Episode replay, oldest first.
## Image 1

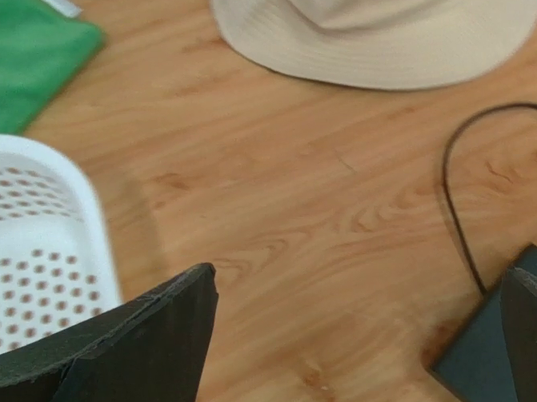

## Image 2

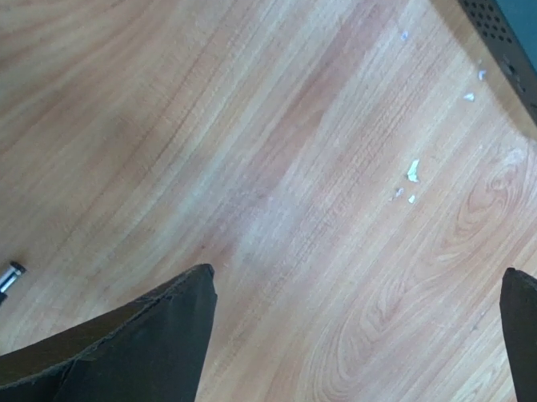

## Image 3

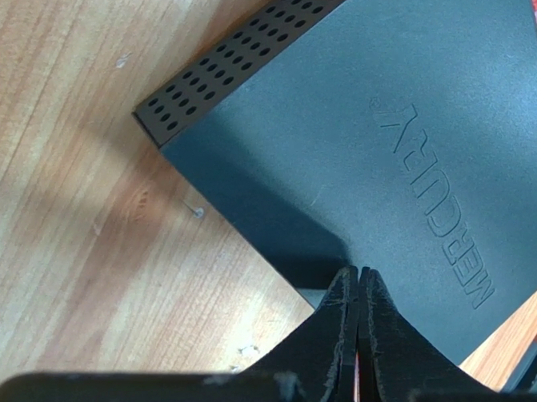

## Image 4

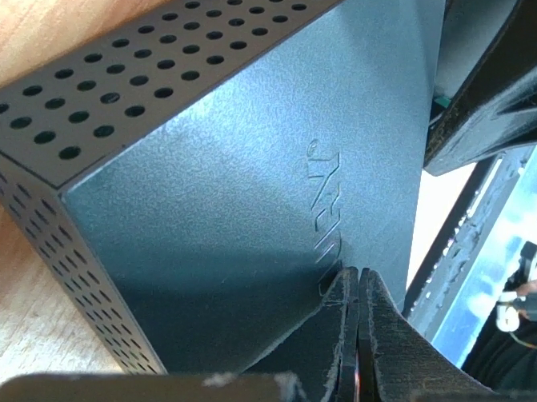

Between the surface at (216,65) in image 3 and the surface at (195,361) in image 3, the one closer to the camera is the surface at (216,65) in image 3.
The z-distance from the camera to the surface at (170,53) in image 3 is 12.7 centimeters.
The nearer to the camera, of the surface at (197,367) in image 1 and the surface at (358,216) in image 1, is the surface at (197,367) in image 1.
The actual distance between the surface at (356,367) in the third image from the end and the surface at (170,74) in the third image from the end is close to 15.8 centimeters.
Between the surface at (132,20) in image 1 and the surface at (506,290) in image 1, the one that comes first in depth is the surface at (506,290) in image 1.
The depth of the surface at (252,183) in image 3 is 12.0 centimeters.
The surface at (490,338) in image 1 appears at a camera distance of 29.6 centimeters.
